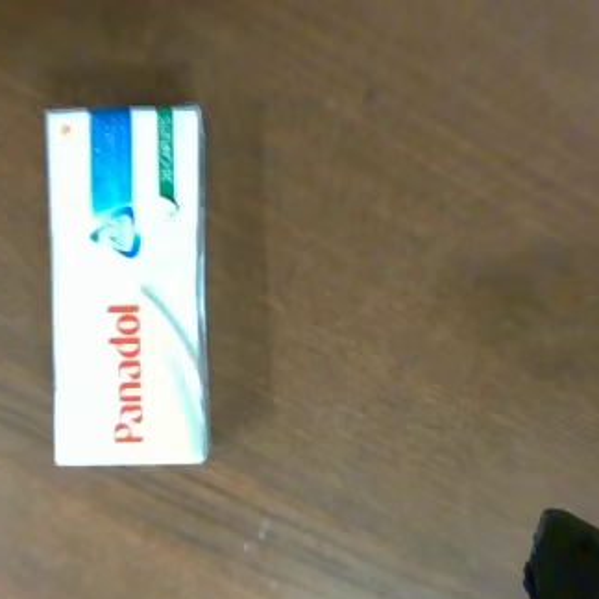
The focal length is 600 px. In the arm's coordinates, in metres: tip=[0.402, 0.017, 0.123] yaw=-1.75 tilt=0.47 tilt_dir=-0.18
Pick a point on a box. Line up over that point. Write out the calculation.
Box: pixel (122, 150)
Where the gripper would land: (242, 427)
Offset right in the image ≈ -0.041 m
Offset up in the image ≈ 0.096 m
Image right, in the arm's axes = (cos(yaw), sin(yaw)) = (cos(-1.75), sin(-1.75)) = (-0.178, -0.984)
Image up, in the arm's axes = (-sin(yaw), cos(yaw)) = (0.984, -0.178)
Move = offset right × image right + offset up × image up = -0.041 × (-0.178, -0.984) + 0.096 × (0.984, -0.178) = (0.102, 0.023) m
New position = tip + move = (0.402, 0.017) + (0.102, 0.023) = (0.504, 0.040) m
Distance to move = √(0.102² + 0.023²) = 0.105 m
Lined up already (within 0.02 m)? 0.105 ≥ 0.02, so no
